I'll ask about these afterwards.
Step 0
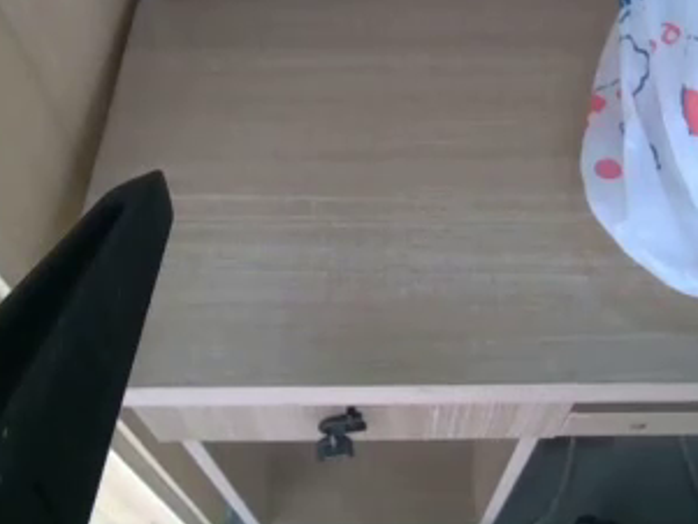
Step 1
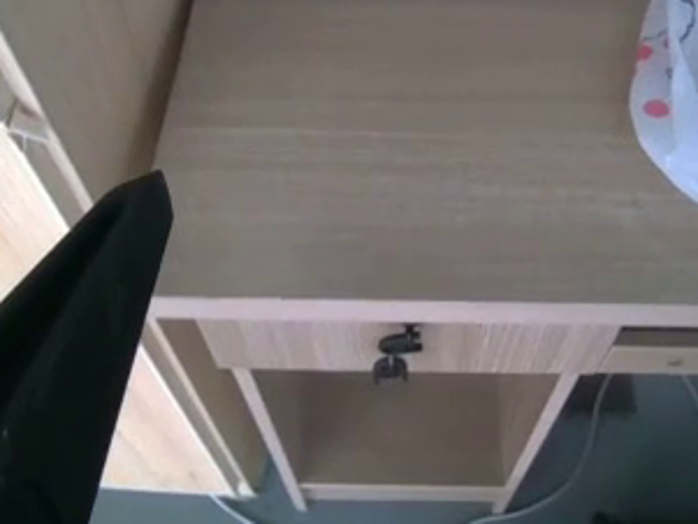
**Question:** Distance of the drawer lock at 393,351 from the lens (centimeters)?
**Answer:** 49.3 centimeters.

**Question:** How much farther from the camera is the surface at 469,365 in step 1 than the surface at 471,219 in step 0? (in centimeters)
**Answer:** 8.7 centimeters.

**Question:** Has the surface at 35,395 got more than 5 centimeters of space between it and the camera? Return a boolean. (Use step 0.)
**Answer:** True

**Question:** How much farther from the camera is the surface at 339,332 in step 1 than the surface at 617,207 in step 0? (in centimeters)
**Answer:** 7.2 centimeters.

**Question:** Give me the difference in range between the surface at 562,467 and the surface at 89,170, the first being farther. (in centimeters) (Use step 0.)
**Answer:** 53.7 centimeters.

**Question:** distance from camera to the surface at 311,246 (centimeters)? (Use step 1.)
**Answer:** 47.4 centimeters.

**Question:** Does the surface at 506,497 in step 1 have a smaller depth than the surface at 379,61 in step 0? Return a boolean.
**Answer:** False

